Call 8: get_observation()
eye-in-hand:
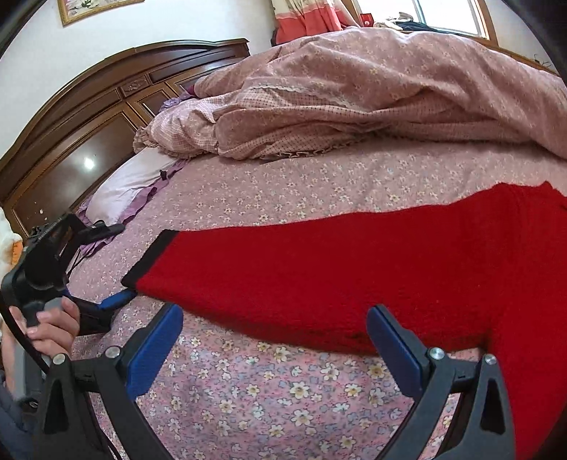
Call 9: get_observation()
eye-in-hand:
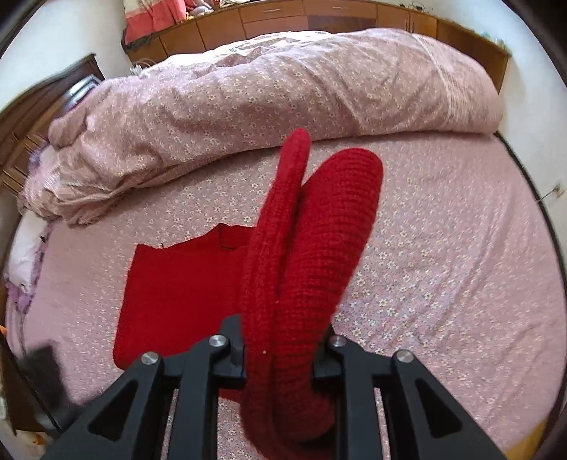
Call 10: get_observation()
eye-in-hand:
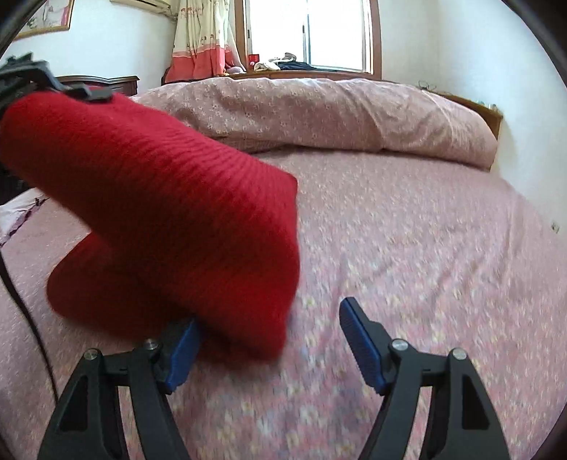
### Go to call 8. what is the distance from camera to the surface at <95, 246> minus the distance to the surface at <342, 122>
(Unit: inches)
Around 2.8 inches deeper.

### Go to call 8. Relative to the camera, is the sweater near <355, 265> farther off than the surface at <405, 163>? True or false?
False.

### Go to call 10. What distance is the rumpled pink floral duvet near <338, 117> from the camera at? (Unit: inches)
Looks like 15.2 inches.

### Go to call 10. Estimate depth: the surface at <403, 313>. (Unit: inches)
Approximately 5.4 inches.

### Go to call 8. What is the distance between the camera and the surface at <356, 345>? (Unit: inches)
Maybe 4.7 inches.

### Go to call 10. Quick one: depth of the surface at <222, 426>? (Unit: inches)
Around 3.2 inches.

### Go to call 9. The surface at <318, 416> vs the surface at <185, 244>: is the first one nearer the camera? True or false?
True.

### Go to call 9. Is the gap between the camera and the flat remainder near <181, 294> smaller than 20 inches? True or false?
True.

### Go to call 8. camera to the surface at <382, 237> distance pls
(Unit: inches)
The depth is 6.9 inches.

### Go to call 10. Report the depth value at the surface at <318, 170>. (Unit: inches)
It's about 13.7 inches away.

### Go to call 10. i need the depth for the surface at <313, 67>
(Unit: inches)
The depth is 72.8 inches.

